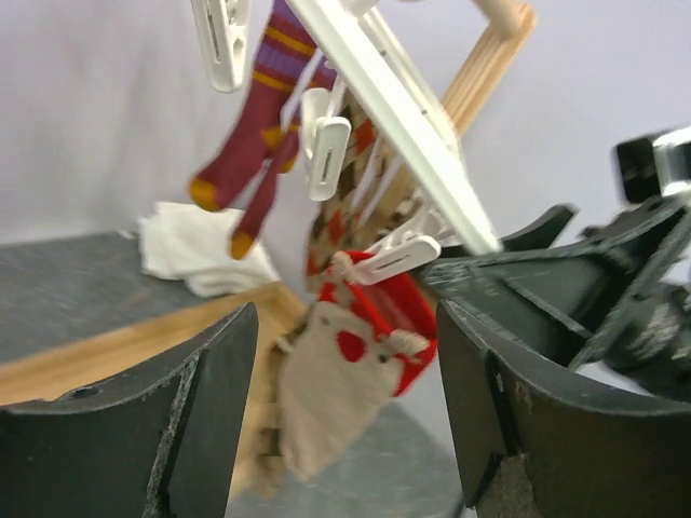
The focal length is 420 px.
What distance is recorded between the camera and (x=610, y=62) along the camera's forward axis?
1.737ft

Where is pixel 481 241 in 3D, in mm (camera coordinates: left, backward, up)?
(-63, -205, 9)

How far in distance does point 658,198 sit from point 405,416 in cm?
60.5

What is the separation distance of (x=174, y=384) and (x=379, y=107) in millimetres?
142

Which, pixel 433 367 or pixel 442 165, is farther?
pixel 433 367

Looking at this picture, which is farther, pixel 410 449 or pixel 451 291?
pixel 410 449

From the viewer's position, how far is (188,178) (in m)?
0.807

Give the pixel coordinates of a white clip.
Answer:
(395, 259)

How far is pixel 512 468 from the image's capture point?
0.081m

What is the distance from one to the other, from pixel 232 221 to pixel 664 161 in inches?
28.79

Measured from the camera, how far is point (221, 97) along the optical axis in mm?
749

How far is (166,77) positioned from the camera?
2.124 feet

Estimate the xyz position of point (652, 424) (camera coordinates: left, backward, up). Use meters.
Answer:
(-0.031, -0.044, -0.017)

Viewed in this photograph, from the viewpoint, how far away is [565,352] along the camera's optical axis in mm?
202

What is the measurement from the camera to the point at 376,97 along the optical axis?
0.179 meters

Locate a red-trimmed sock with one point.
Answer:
[335, 390]

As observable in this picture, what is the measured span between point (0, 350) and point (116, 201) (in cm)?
31.0

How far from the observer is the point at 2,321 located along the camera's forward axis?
1.657ft

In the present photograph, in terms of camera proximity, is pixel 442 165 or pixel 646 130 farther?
pixel 646 130
